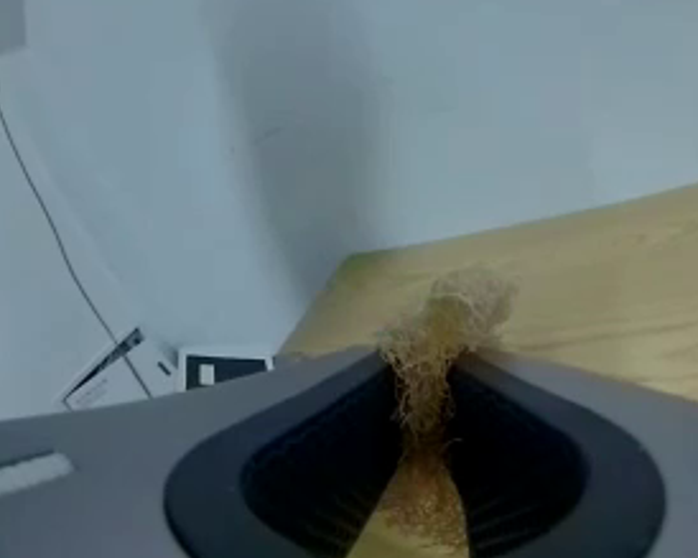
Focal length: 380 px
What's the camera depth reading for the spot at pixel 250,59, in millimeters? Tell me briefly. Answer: Its depth is about 515 mm.
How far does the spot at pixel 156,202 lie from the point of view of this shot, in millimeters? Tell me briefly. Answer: Roughly 843 mm from the viewpoint.
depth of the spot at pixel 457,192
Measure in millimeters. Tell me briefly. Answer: Somewhere near 520 mm.
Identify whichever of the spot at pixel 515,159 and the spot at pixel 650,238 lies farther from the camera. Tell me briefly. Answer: The more distant is the spot at pixel 515,159.
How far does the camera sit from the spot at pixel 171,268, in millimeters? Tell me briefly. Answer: Around 988 mm.
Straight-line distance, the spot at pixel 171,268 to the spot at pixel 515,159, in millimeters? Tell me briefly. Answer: About 867 mm.
